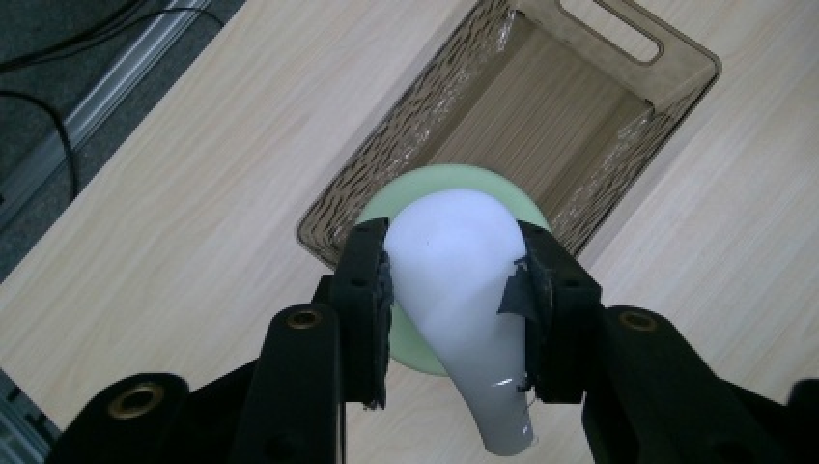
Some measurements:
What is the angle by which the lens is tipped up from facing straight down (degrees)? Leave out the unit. 6
